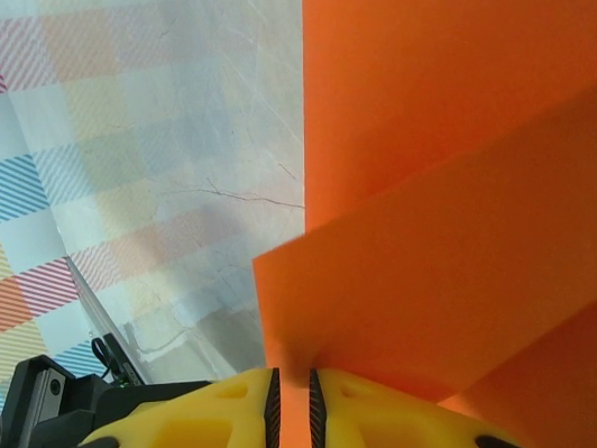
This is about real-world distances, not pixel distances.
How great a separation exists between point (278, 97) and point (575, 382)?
0.080 m

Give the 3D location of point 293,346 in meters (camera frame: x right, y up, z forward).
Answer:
(-0.001, -0.026, 0.095)

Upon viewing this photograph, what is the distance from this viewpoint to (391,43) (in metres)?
0.070

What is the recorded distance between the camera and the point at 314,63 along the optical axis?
0.086m

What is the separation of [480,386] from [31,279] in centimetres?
74.5

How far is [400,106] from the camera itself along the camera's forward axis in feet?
0.239

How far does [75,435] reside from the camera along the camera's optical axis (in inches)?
5.33

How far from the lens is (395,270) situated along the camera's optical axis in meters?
0.077

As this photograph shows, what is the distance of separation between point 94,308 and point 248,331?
0.501 meters

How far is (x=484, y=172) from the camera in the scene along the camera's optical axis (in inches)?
2.52

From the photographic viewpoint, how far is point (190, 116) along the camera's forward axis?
146mm

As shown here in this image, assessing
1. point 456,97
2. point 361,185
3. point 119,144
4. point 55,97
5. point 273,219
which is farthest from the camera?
point 55,97

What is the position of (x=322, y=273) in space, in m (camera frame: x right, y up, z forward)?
(0.005, -0.010, 0.086)

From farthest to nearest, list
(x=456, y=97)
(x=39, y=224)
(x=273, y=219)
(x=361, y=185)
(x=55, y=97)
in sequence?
1. (x=39, y=224)
2. (x=55, y=97)
3. (x=273, y=219)
4. (x=361, y=185)
5. (x=456, y=97)

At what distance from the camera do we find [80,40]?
0.217 meters

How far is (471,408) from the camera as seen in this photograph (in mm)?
84

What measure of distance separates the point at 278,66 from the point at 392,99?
0.037 m

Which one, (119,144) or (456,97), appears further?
(119,144)

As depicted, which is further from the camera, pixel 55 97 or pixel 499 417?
pixel 55 97

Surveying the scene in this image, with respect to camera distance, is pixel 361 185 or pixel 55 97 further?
pixel 55 97

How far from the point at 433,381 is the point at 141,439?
5.1 cm

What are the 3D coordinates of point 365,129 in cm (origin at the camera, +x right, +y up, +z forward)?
(1.2, 1.7, 8.1)

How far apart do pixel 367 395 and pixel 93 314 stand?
0.649 meters
